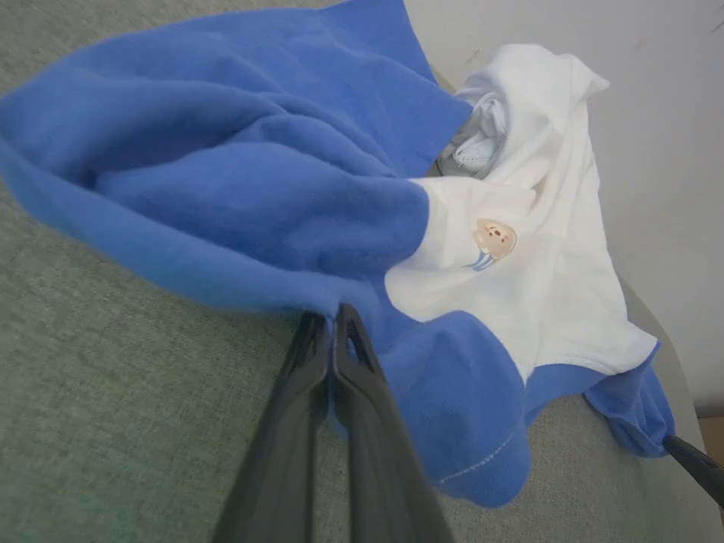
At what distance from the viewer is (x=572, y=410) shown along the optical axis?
0.815 ft

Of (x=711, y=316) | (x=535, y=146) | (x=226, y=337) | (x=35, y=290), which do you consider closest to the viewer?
(x=35, y=290)

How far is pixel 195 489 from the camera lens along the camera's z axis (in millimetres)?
114

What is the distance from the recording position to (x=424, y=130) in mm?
193

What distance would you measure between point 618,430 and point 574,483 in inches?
2.81

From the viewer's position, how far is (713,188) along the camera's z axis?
1.671 ft

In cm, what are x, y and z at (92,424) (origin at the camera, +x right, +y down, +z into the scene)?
(-7.8, 4.4, 10.3)

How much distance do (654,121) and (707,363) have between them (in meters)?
0.61

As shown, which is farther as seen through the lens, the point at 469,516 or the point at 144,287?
the point at 469,516

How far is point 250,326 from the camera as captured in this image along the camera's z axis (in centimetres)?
13.6

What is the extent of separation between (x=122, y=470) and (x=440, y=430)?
0.327 ft

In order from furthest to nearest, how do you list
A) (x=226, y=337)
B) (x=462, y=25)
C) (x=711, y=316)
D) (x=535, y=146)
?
(x=711, y=316), (x=462, y=25), (x=535, y=146), (x=226, y=337)

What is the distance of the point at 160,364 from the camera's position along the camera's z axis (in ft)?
0.38

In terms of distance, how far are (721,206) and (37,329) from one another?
2.417 feet

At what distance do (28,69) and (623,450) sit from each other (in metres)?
0.40

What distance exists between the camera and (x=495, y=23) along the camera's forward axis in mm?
428

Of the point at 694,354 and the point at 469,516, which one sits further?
the point at 694,354

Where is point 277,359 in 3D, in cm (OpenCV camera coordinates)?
(-3.1, 3.3, 13.8)

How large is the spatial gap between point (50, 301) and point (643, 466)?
39.1 cm

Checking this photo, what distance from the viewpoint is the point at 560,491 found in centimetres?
21.7

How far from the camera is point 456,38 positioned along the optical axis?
0.45 m

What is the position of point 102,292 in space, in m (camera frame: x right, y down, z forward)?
(-0.081, 0.007, 0.112)

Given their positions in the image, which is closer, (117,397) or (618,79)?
(117,397)
